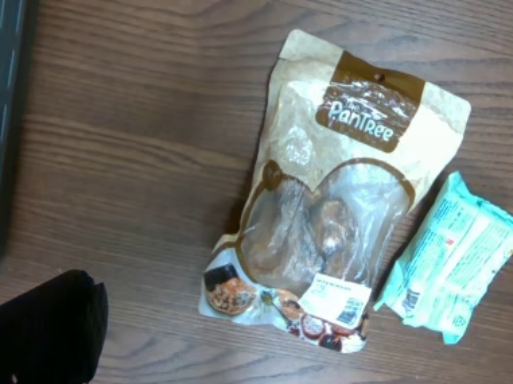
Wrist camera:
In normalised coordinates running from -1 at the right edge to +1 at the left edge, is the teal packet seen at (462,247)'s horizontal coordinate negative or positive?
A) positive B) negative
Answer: B
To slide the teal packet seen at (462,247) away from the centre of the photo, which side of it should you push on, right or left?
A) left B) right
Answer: A
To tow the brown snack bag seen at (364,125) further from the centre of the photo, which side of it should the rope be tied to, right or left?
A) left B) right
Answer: B
